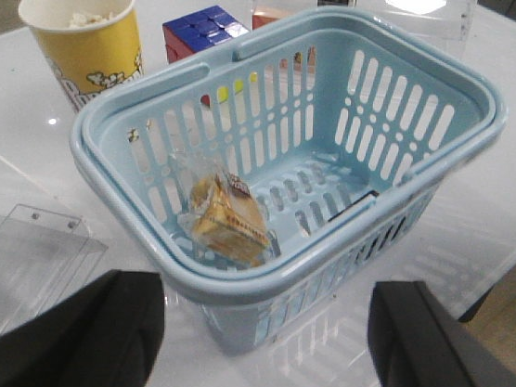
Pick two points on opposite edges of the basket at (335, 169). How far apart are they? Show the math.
Actual span ≈ 25.6 cm
Edges: (221, 45), (381, 251)
Span in the image = √((381 - 221)² + (251 - 45)²) = 261 px
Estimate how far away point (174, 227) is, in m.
0.50
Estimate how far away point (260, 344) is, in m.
0.43
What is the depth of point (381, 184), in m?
0.54
